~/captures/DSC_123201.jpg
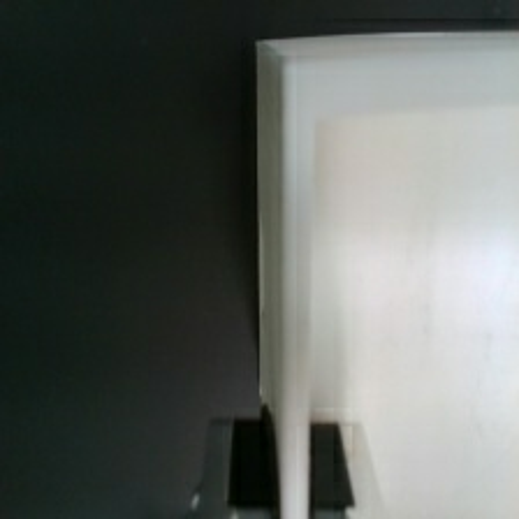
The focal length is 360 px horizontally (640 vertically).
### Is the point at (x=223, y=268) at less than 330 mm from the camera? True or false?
true

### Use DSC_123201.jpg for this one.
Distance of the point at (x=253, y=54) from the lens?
around 160 mm

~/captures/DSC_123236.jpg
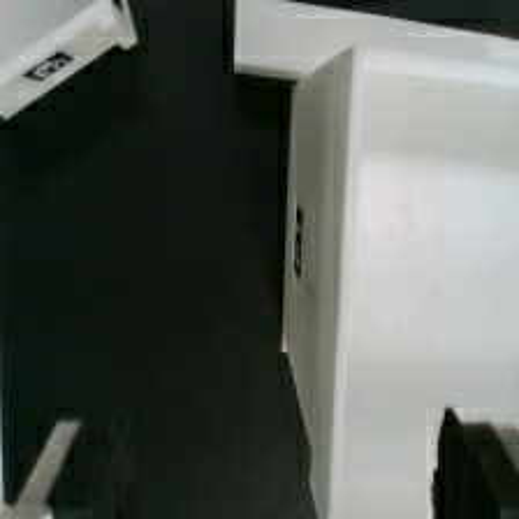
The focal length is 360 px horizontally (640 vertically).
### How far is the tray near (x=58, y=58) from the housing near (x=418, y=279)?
around 185 mm

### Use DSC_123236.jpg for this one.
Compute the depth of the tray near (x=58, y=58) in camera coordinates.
around 191 mm

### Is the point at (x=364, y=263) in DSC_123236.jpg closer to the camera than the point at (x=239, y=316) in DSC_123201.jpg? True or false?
true

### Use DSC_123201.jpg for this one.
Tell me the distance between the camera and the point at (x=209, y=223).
around 172 mm

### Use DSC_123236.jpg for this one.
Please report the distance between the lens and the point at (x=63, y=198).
around 229 mm

